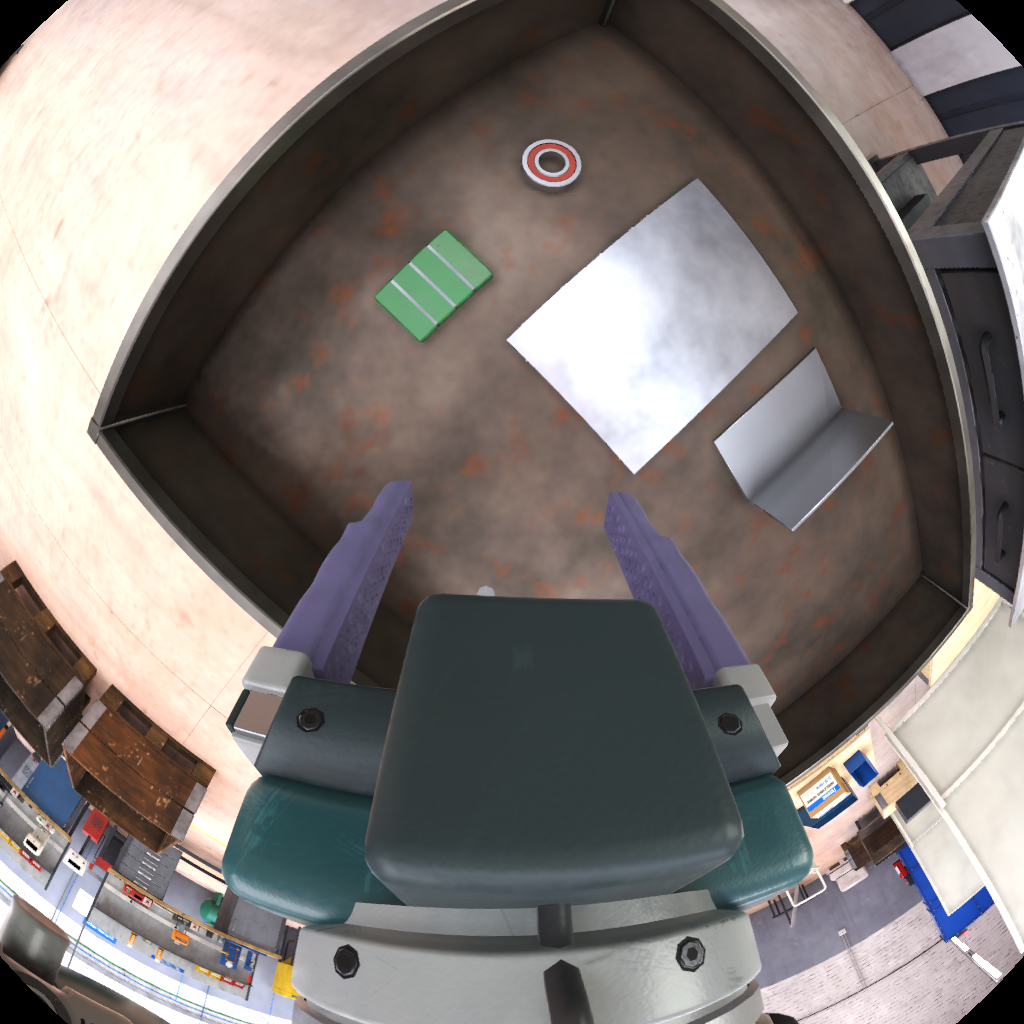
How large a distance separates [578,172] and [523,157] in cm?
5.7

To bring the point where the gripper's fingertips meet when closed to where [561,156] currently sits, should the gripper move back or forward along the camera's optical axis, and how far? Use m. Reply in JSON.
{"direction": "forward", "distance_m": 0.133}

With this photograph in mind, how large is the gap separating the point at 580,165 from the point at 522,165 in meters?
0.059

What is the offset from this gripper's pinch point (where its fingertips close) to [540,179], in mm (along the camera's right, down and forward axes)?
(29, -326, 142)

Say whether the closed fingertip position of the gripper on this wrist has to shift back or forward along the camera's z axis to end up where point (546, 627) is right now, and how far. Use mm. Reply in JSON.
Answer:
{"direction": "back", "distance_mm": 123}

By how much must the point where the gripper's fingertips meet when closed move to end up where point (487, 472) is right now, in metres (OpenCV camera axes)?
(-0.026, -0.039, 0.267)

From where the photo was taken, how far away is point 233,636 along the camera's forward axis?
4.036ft

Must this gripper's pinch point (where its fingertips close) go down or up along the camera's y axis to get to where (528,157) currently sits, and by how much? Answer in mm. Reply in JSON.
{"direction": "up", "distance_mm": 352}

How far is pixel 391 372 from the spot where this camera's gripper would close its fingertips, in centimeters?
29.2

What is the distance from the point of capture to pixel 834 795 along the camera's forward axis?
1.098 metres

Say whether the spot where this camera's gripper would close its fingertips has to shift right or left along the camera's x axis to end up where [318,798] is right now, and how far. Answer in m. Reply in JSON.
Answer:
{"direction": "left", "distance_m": 0.025}

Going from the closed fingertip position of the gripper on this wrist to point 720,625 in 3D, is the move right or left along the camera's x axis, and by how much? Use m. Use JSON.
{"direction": "right", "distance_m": 0.054}

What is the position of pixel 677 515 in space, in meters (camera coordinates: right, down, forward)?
(0.199, 0.004, 0.463)

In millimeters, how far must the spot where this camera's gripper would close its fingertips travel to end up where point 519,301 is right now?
291

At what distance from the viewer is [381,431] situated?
1.361ft

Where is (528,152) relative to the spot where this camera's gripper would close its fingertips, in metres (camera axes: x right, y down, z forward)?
(0.017, -0.357, 0.129)

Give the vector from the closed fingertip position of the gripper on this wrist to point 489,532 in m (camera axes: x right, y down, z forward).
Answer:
(-0.025, 0.026, 0.293)

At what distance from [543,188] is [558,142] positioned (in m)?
0.059

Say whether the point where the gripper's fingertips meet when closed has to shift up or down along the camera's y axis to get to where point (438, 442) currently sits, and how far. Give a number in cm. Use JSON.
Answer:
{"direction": "up", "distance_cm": 7.0}

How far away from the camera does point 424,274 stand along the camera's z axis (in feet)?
1.134
